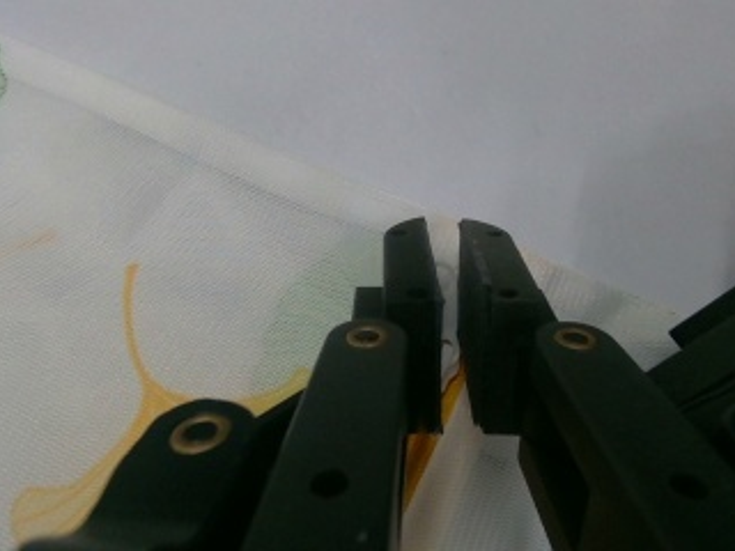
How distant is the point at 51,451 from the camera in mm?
103

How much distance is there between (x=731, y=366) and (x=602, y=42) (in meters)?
0.124

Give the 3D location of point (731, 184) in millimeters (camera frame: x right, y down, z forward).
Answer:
(104, -26, 134)

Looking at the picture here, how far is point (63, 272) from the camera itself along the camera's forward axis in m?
0.119

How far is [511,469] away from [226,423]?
6.3 cm

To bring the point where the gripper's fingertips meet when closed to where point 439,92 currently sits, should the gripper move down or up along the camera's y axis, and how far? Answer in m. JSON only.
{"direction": "up", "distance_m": 0.049}

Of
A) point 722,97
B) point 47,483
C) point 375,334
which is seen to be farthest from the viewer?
point 722,97

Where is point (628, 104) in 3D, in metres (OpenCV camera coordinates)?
(0.080, -0.053, 0.146)

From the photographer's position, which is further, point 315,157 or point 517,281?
point 315,157

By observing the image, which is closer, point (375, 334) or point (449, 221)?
point (375, 334)

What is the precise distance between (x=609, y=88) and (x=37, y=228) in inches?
6.37

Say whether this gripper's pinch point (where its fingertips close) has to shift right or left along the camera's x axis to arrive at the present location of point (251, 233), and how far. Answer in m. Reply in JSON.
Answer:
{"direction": "left", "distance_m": 0.042}

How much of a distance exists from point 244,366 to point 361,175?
57 mm

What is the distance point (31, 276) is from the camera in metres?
0.119

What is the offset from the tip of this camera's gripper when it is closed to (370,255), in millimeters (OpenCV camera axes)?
(-13, 0, 14)

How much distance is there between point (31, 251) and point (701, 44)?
0.209 meters

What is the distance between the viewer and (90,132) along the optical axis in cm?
13.6

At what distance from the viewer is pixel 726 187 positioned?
133mm

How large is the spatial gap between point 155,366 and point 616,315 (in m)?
0.105

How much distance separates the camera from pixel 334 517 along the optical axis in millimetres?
46

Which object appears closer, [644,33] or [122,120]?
[122,120]

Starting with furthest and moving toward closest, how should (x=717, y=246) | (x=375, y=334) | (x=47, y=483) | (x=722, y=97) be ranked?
(x=722, y=97) > (x=717, y=246) > (x=47, y=483) > (x=375, y=334)

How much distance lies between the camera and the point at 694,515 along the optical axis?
0.141 feet

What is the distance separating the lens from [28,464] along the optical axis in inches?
4.01

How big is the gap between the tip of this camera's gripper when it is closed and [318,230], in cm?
3.2

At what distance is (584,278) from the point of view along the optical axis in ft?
0.391

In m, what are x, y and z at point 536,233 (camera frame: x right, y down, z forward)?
(0.043, -0.011, 0.125)
